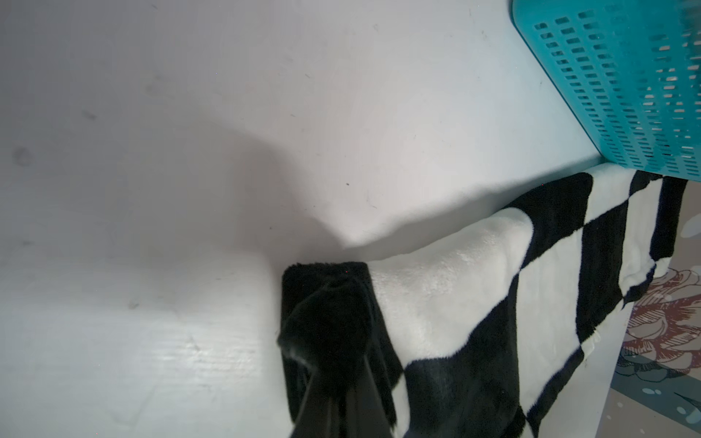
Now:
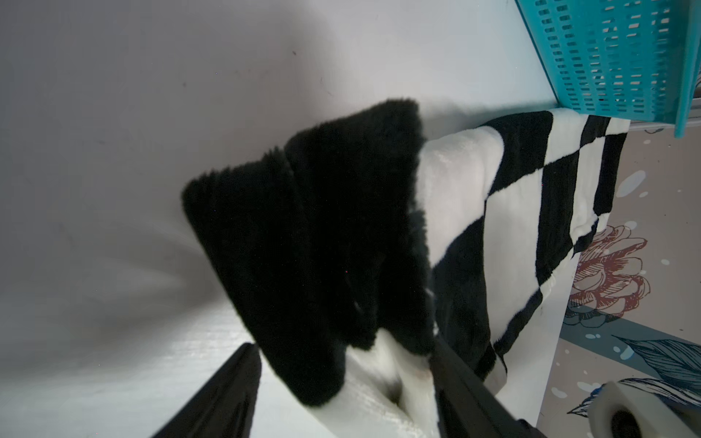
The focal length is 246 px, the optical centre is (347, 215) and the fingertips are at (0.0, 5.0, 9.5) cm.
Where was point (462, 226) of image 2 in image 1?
[486, 310]
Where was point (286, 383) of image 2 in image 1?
out of view
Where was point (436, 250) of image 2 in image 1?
[457, 340]
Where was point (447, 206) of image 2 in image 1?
[468, 299]
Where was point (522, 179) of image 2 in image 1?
[558, 243]
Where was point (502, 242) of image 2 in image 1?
[536, 307]
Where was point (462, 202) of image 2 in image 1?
[484, 291]
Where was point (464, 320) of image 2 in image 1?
[491, 391]
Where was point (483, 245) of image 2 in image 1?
[516, 314]
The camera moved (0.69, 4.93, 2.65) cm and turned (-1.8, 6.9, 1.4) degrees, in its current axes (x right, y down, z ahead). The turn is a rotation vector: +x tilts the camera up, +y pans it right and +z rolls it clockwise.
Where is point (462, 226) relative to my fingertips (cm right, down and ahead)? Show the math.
Same point in image 1: (486, 310)
Lens distortion: small, but non-square pixels can throw off triangulation
Depth by eye ≈ 16.7 cm
Right of the camera = (x − centre x) × depth / focal length = (462 − 347) × 16.7 / 246 = 7.8 cm
Down from the camera = (y − centre y) × depth / focal length = (226 − 215) × 16.7 / 246 = 0.7 cm
Offset = (right, down, depth) − fingertips = (7.8, 0.7, 16.7) − (0.0, 5.0, 9.5) = (7.8, -4.3, 7.2) cm
Would the fingertips close on that exact spot? no
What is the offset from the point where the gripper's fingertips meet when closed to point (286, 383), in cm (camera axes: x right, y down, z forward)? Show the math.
Same point in image 1: out of view, so can't triangulate
Depth by eye ≈ 9.2 cm
Right of the camera ≈ -2.3 cm
Down from the camera ≈ 5.9 cm
Offset = (right, down, depth) − fingertips = (-2.3, 5.9, 9.2) − (0.0, 5.0, 9.5) = (-2.3, 0.9, -0.3) cm
Would the fingertips close on that exact spot? maybe
